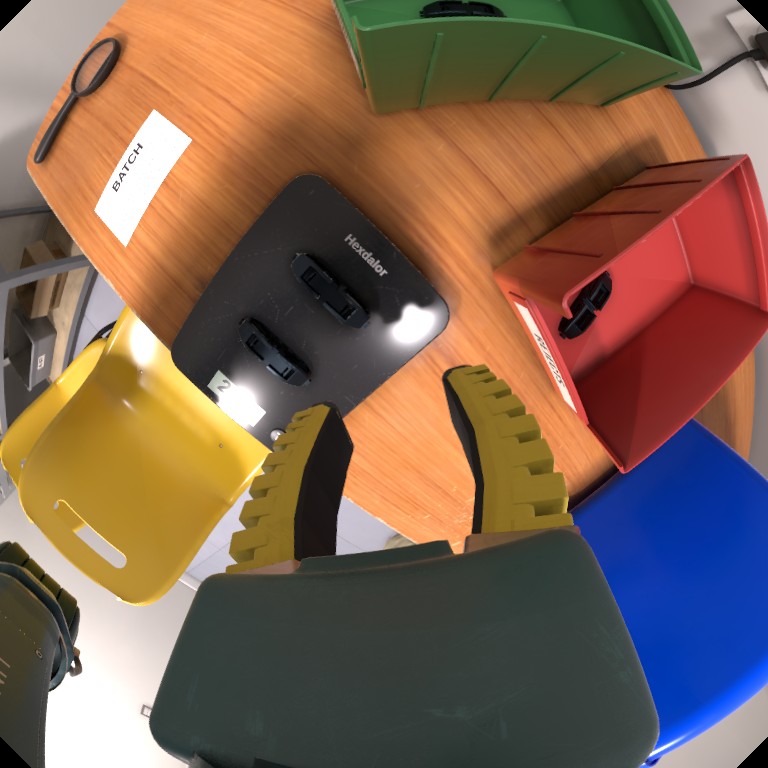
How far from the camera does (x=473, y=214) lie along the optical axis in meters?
0.22

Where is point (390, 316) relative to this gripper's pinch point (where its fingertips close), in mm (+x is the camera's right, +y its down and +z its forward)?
(0, -67, 101)

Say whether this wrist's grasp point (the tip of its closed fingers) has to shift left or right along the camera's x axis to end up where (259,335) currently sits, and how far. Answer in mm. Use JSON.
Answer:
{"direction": "left", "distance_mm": 101}

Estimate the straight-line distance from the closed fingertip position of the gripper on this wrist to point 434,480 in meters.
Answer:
0.22

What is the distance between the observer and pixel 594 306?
0.23 m

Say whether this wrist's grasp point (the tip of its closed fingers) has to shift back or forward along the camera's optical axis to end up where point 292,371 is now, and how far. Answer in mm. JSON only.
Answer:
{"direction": "forward", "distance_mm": 107}

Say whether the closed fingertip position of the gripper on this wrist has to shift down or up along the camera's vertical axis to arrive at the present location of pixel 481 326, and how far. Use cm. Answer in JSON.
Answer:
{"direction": "up", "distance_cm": 6.5}

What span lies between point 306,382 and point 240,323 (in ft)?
0.24

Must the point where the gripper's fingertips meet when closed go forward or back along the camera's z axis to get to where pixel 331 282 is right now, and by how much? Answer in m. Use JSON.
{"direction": "forward", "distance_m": 0.071}

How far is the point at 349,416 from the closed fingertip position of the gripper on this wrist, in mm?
166

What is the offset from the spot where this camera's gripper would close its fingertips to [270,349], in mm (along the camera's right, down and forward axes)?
(-93, -42, 93)

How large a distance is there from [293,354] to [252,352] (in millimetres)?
35

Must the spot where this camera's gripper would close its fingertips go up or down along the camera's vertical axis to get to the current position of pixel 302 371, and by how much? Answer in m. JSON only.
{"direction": "up", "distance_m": 0.025}

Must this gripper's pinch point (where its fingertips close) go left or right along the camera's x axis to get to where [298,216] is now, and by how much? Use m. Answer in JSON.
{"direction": "left", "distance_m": 0.069}

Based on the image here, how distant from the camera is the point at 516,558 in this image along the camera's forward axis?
40mm

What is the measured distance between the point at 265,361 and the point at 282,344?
0.02 metres

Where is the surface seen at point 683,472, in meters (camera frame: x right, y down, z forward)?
(0.336, 0.099, 0.228)

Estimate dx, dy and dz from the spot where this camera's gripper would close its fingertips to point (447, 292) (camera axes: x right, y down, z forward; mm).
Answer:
(47, -91, 109)

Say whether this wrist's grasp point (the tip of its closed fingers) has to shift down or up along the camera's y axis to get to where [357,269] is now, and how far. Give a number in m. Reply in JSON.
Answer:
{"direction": "up", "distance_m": 0.101}

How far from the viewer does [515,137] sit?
0.614 ft
